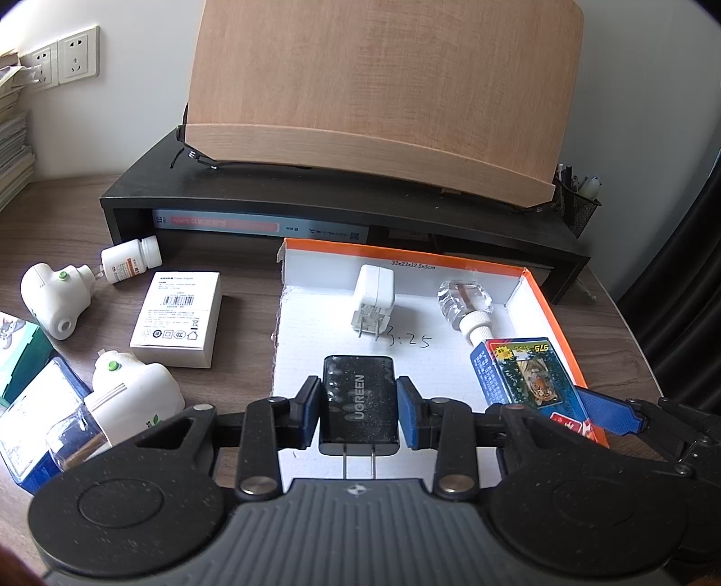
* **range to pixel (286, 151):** 27 centimeters
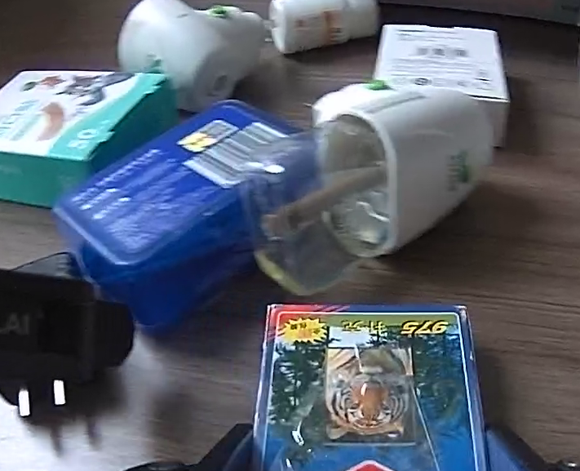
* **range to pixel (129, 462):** 17 centimeters
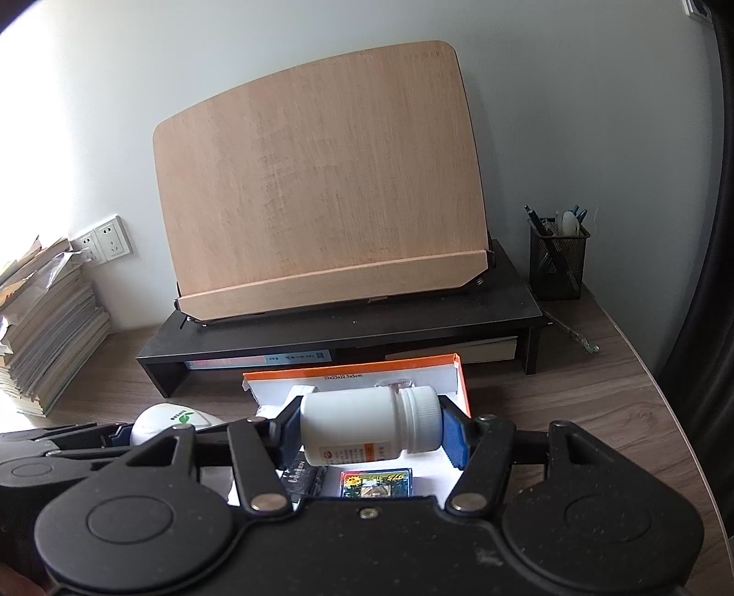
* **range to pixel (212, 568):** 4 centimeters
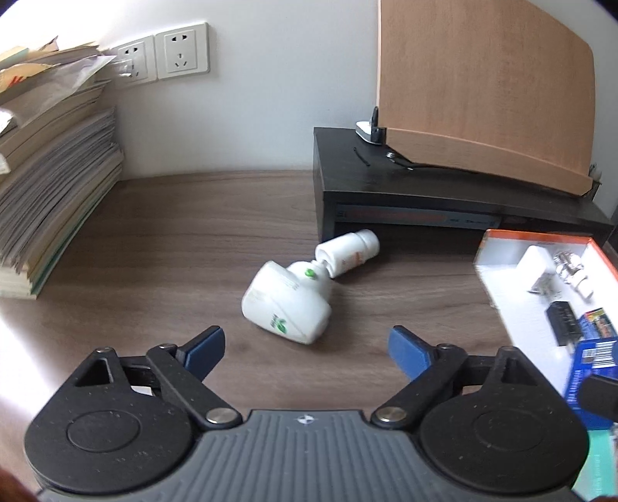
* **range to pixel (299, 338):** 20 centimeters
